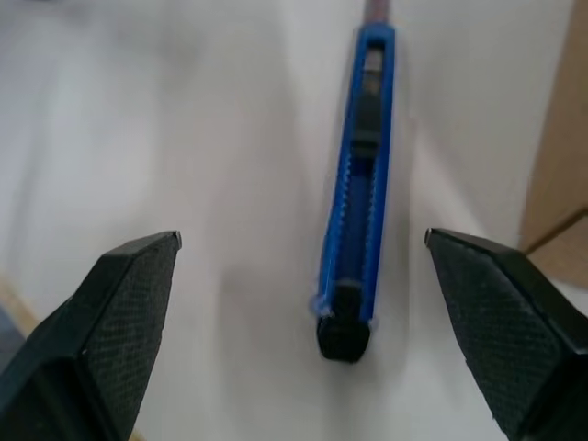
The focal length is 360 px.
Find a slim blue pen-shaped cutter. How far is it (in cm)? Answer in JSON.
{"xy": [347, 280], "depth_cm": 10.5}
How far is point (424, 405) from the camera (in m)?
0.094
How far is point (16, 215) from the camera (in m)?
0.140
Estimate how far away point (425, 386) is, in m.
0.095
